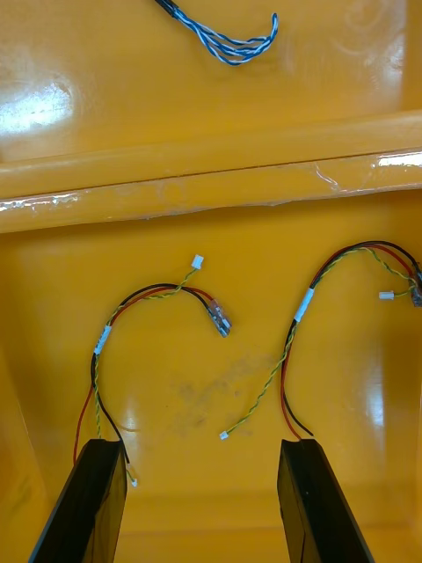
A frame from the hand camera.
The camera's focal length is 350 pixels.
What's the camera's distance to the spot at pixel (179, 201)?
Roughly 154 mm.
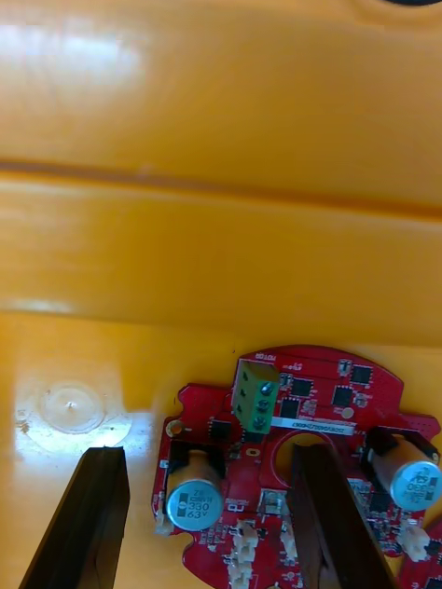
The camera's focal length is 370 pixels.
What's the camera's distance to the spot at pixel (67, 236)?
Roughly 101 mm.
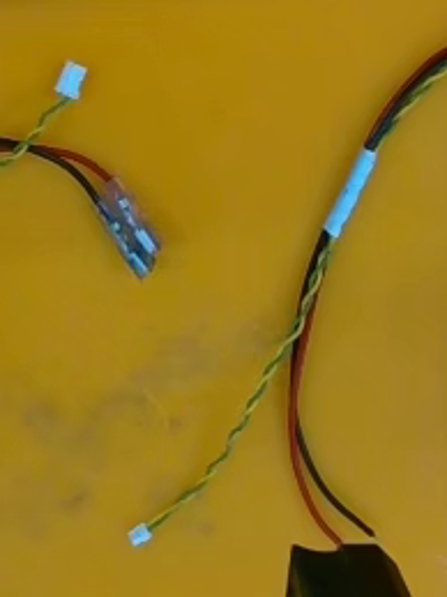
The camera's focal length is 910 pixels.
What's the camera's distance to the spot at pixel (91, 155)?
Roughly 227 mm.
